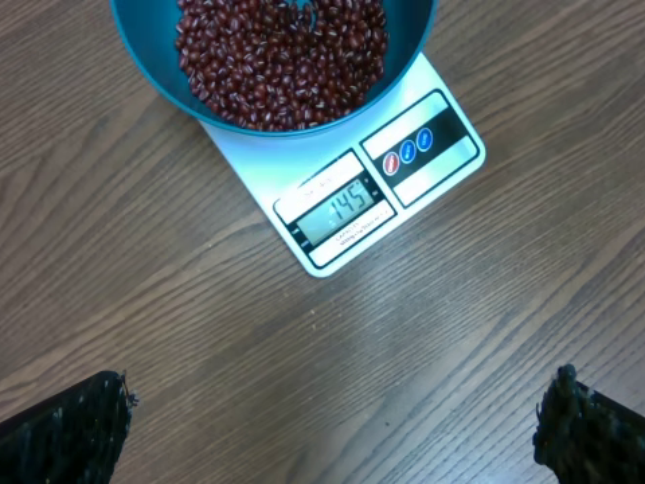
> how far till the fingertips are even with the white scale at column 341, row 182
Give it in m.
0.218 meters
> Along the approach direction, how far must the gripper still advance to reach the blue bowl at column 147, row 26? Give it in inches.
7.8 inches
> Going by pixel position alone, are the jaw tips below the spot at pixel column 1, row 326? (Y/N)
Y
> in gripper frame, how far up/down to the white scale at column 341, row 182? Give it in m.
0.022 meters down
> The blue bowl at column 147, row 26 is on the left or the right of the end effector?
left
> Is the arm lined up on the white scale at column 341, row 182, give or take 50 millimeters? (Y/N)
Y
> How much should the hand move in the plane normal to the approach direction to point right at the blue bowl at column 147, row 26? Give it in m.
0.108 meters left; 0.075 meters up
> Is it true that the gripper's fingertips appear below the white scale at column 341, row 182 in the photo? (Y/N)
Y
